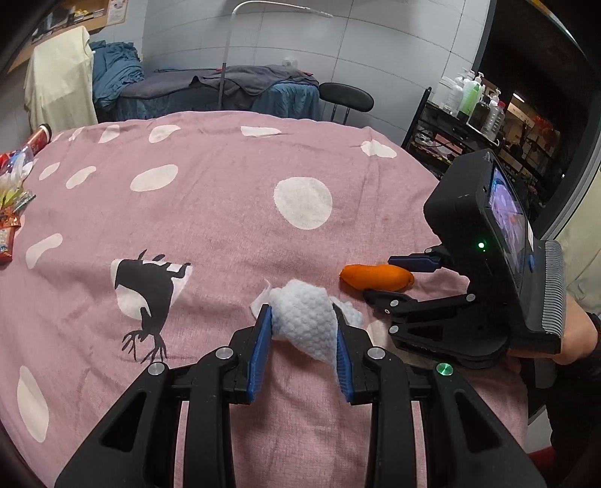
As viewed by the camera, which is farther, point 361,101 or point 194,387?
point 361,101

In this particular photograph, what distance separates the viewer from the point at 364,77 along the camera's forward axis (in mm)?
980

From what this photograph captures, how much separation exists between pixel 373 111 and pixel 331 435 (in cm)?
140.1

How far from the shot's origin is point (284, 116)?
85.6 centimetres

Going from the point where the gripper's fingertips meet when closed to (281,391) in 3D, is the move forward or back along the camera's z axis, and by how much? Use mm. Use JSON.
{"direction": "back", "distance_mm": 22}

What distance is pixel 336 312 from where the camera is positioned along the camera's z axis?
0.377 feet

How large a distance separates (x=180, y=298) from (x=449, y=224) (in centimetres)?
15.0

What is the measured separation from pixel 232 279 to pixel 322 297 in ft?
0.236

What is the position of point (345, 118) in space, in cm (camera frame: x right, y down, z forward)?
(24.3, -74.6, 111.3)

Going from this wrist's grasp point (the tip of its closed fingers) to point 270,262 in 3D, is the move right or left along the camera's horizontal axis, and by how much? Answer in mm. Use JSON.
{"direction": "left", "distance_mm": 26}

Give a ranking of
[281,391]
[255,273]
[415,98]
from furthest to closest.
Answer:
[415,98]
[255,273]
[281,391]

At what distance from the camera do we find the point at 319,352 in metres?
0.111

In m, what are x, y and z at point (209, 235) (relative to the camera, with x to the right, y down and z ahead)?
(-0.079, -0.014, 0.187)

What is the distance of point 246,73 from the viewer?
0.718 meters

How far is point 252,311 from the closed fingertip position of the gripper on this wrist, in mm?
30

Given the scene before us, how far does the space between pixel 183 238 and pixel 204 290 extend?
0.070 m

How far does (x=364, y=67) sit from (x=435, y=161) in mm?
808

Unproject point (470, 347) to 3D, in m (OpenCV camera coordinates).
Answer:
(0.092, 0.052, 0.093)

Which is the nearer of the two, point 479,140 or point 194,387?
point 194,387

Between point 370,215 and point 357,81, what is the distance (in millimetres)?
1212

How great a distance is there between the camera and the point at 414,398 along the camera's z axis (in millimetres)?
62

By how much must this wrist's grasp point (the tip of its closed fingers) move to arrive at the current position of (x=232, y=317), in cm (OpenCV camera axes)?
(-4.2, 0.5, 0.2)

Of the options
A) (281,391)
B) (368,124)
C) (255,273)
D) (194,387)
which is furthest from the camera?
(368,124)

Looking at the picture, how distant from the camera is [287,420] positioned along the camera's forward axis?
97mm

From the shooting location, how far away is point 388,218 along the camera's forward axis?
0.256 m

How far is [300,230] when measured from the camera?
0.230 metres

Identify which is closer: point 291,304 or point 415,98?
point 291,304
